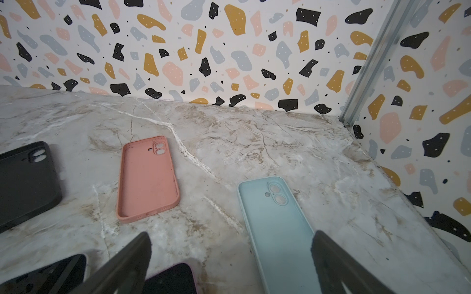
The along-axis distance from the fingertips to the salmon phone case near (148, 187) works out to 12.2 cm.
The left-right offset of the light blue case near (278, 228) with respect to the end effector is 5.6 cm right.
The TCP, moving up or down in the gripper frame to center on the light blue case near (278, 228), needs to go 8.2 cm down.
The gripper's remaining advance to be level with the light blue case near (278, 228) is 7.1 cm.
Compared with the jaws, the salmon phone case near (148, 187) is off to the left.
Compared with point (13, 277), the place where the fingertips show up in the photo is higher.
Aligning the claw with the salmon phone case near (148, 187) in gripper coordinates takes 11.6 cm left and 6.5 cm down.
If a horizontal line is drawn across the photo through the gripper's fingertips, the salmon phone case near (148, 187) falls above it.
